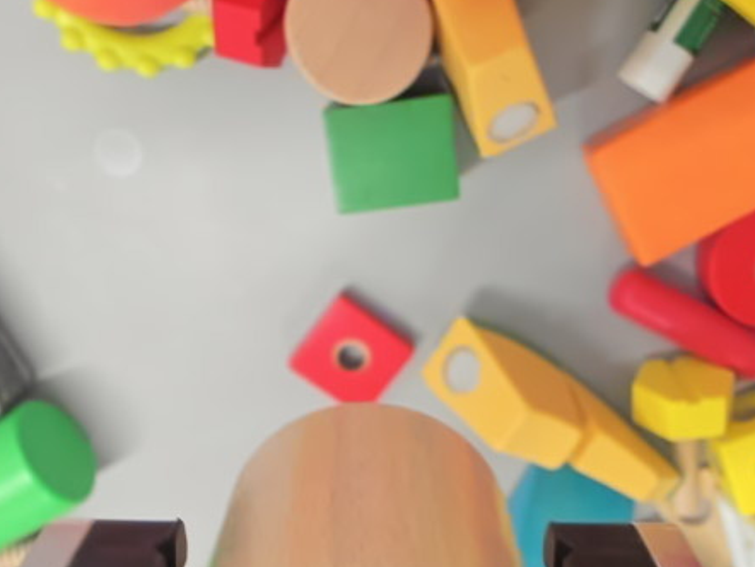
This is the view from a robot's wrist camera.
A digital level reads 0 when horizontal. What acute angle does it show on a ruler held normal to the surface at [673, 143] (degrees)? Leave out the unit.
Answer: 88
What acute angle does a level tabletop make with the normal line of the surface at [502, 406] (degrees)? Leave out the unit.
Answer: 40
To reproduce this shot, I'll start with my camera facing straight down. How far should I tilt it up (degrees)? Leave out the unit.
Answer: 15
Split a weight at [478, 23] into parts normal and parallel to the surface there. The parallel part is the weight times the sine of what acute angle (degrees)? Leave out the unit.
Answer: 31
